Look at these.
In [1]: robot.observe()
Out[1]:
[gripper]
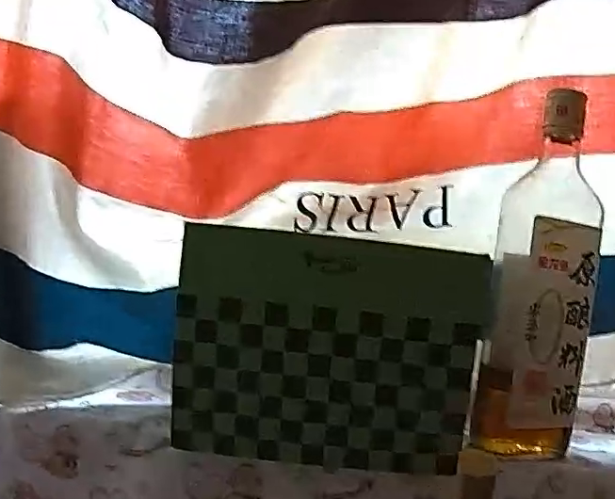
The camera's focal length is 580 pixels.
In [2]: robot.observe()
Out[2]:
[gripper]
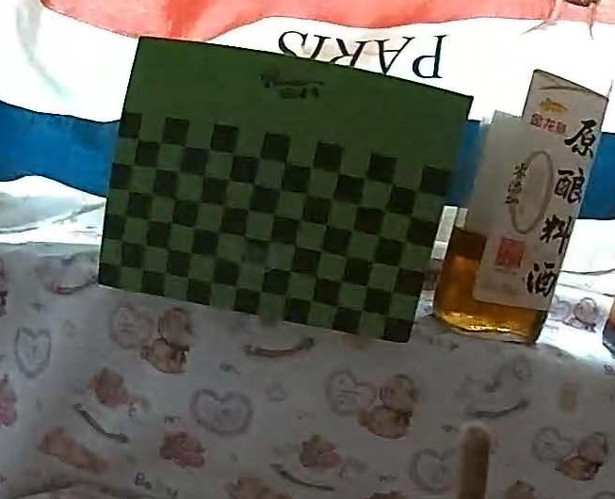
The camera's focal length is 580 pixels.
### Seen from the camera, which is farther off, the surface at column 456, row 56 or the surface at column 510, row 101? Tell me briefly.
The surface at column 456, row 56, it's more distant.

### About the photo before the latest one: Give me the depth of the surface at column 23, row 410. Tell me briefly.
36.5 cm or so.

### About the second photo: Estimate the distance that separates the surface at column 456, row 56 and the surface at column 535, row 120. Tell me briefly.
approx 9.2 cm

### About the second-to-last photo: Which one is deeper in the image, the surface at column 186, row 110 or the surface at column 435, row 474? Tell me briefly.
Farther: the surface at column 186, row 110

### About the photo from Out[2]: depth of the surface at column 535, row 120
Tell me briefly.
The camera is 30.3 cm from the surface at column 535, row 120.

